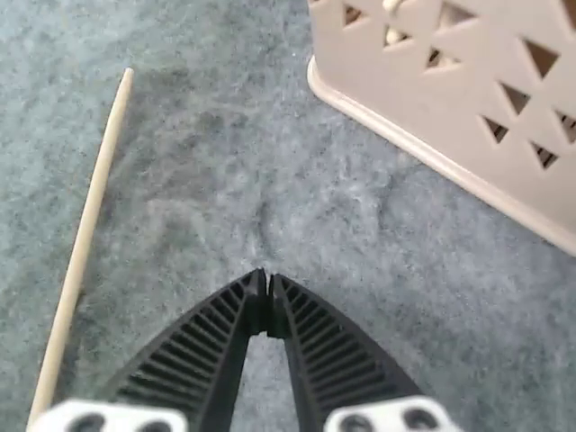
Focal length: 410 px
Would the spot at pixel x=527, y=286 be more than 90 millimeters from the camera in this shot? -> Yes
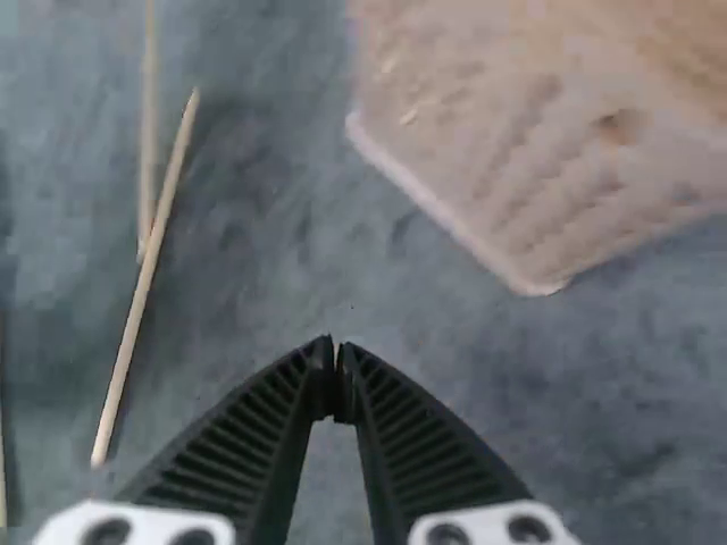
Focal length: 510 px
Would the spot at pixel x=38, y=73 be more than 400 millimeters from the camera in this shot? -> No
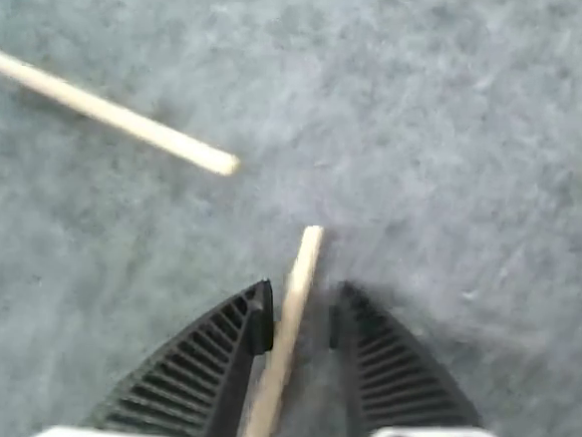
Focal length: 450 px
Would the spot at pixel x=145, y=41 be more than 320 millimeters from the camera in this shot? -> No
